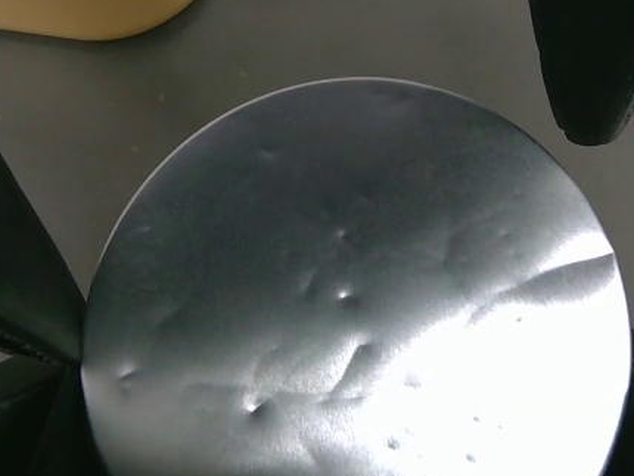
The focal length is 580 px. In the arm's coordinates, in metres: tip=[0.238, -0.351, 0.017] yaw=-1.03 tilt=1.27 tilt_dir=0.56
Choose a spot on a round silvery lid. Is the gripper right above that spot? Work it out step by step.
Round silvery lid: at (354, 363)
Where the gripper would land: (354, 290)
Error right in the image: about 0.005 m
Error up in the image: about -0.029 m
Image right, in the arm's axes = (cos(yaw), sin(yaw)) = (cos(-1.03), sin(-1.03)) = (0.515, -0.857)
Image up, in the arm's axes = (-sin(yaw), cos(yaw)) = (0.857, 0.515)
Move = error right * image right + error up * image up = 0.005 * (0.515, -0.857) + (-0.029) * (0.857, 0.515) = (-0.022, -0.019) m
New position = tip + move = (0.238, -0.351) + (-0.022, -0.019) = (0.216, -0.370) m
Length of the move = sqrt((-0.022)^2 + (-0.019)^2) = 0.029 m
Lined up (within 0.02 m)? 0.029 >= 0.02, so no
